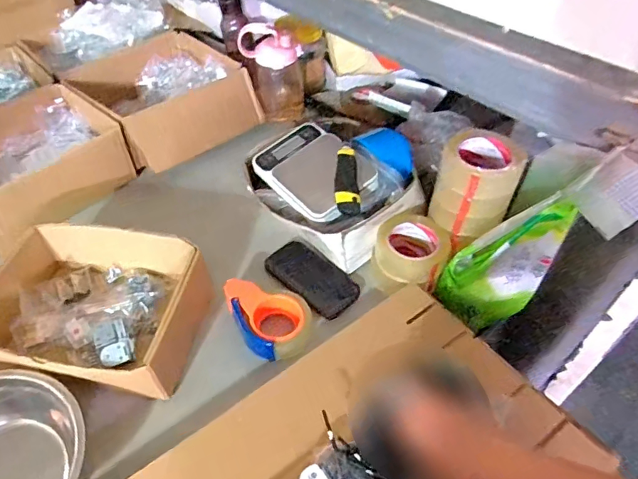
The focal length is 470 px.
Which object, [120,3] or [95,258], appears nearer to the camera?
[95,258]

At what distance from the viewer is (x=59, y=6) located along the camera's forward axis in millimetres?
1222

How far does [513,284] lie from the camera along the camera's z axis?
0.828 m

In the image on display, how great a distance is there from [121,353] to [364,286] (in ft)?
1.303

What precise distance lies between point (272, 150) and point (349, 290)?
30.5cm

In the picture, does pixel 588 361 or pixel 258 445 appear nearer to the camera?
pixel 258 445

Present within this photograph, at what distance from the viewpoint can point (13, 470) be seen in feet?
1.858

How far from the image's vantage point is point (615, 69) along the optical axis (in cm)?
55.6

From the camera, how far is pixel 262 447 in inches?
22.98

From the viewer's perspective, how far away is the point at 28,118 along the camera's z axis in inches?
39.20

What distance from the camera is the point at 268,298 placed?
0.708 m

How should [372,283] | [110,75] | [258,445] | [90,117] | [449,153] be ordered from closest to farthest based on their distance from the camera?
[258,445] < [449,153] < [372,283] < [90,117] < [110,75]

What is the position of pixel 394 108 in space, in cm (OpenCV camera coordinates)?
(16.5, -28.6, 105.3)

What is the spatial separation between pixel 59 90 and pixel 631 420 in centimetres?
124.4

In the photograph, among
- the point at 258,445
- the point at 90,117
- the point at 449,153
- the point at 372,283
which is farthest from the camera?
the point at 90,117

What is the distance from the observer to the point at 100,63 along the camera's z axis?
1.124m

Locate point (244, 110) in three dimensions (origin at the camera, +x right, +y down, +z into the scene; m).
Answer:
(-0.177, -0.305, 1.112)

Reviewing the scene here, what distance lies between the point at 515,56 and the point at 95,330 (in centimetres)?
70.3

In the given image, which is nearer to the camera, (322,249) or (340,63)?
(322,249)

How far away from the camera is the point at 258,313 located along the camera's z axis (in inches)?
27.37

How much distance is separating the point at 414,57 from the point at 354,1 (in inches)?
5.69

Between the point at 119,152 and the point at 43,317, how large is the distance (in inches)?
14.76

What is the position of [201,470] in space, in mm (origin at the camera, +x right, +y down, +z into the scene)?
(-147, 287, 564)
